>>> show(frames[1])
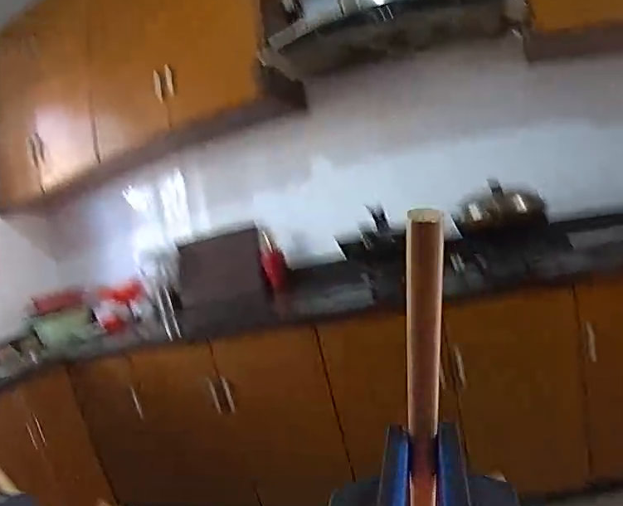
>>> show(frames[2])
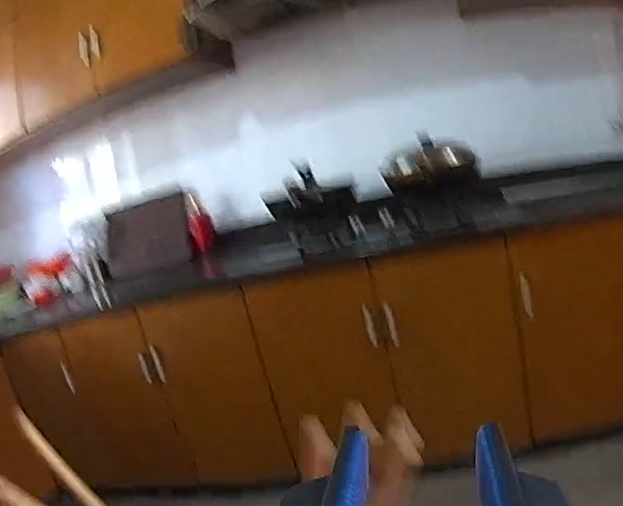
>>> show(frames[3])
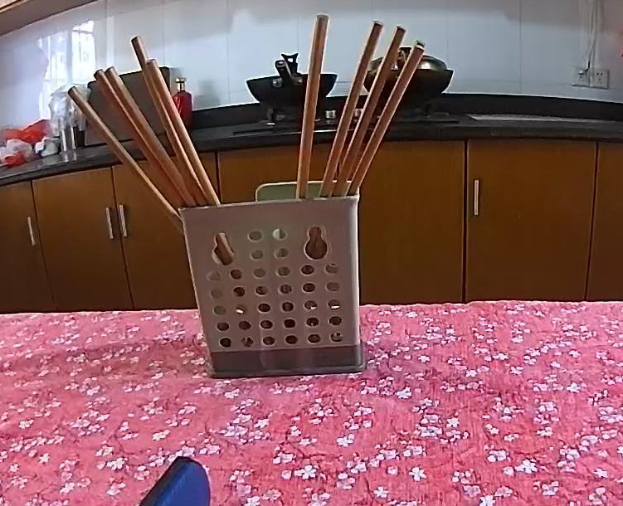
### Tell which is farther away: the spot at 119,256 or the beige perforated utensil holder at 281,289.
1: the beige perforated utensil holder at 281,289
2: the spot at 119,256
2

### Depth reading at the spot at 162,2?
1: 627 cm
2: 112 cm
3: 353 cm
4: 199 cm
4

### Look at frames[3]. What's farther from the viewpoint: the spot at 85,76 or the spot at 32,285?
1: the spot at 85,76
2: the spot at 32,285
1

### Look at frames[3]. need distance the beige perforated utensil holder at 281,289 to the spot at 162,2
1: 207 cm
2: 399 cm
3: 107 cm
1

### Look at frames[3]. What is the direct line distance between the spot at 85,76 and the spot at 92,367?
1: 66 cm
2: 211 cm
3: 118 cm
2

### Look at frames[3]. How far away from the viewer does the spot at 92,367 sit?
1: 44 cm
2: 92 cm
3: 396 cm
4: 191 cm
1

